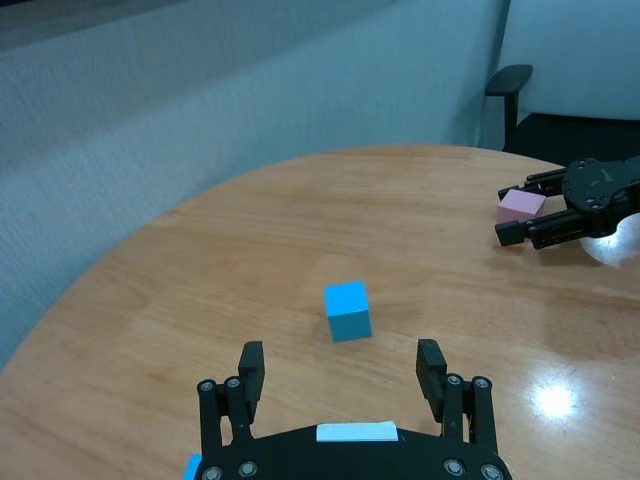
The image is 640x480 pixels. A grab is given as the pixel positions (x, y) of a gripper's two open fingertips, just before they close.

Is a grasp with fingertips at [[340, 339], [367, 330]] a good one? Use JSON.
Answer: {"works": false, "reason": "too_narrow"}

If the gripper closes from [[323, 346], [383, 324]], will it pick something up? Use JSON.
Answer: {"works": true}

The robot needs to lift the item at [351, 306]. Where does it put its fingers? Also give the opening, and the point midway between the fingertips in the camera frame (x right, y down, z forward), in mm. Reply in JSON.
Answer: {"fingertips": [[315, 323], [383, 313]], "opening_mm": 52, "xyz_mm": [26, 57, 300]}

